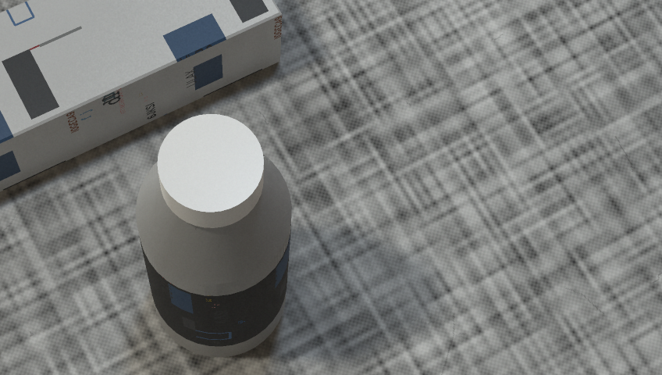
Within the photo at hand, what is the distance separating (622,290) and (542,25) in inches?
4.39

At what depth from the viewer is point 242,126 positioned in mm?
411

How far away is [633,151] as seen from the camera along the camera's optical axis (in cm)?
55.1

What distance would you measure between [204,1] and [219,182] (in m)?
0.134

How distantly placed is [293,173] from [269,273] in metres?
0.098

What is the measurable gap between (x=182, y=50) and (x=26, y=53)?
5.5cm

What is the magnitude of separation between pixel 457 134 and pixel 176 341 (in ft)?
0.436

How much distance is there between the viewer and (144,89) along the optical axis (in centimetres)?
51.7

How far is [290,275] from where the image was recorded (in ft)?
1.724

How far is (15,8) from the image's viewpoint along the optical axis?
51.5 cm

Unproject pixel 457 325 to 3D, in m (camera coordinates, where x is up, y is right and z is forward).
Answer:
(-0.050, 0.046, 0.522)

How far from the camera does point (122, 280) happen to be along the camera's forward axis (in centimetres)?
52.2

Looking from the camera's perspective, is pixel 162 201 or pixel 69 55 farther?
pixel 69 55

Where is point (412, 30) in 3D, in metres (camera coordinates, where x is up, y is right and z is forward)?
(0.062, 0.032, 0.565)

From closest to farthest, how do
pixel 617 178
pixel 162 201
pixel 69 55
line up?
pixel 162 201 → pixel 69 55 → pixel 617 178

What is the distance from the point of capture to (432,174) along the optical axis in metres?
0.543

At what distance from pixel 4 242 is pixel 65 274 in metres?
0.026

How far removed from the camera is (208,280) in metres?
0.432

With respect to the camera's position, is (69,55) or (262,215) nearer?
(262,215)

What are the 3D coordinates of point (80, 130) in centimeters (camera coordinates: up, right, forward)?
(2.0, -9.1, 52.0)

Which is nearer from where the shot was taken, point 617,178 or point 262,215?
point 262,215

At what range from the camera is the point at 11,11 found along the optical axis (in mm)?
515

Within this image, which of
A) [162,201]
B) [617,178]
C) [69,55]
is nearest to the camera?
[162,201]
